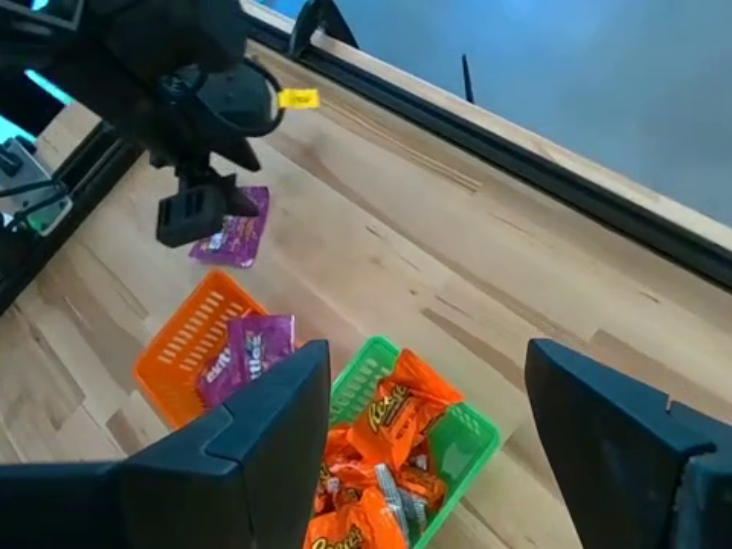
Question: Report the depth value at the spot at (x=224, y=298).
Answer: 17.3in

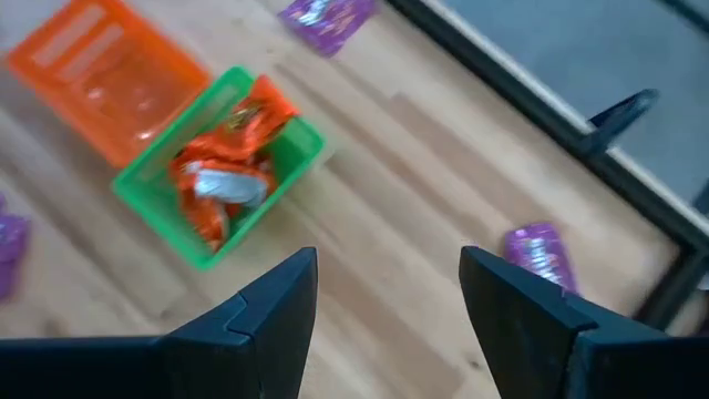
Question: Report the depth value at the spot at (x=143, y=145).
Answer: 14.3in

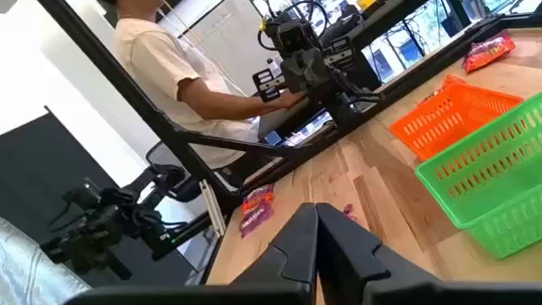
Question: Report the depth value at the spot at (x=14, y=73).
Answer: 81.7in

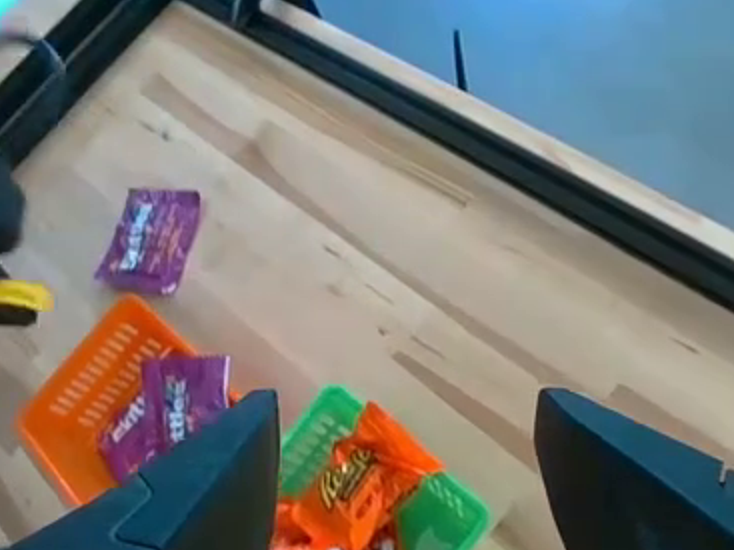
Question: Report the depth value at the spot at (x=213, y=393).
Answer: 14.8in

